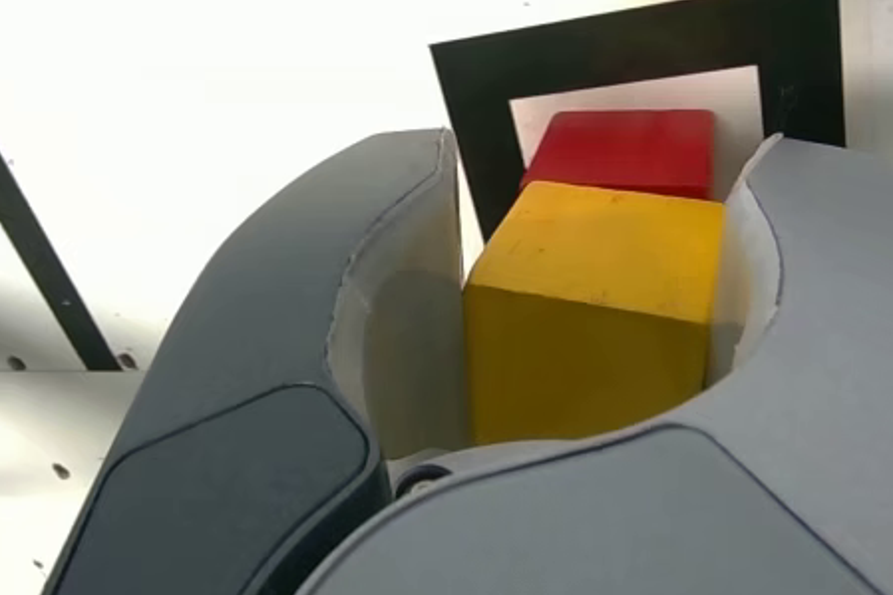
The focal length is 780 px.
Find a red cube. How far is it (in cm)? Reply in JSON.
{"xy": [623, 148], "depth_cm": 17.8}
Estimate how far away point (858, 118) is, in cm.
18.0
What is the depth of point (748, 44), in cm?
18.0
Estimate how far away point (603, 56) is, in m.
0.191
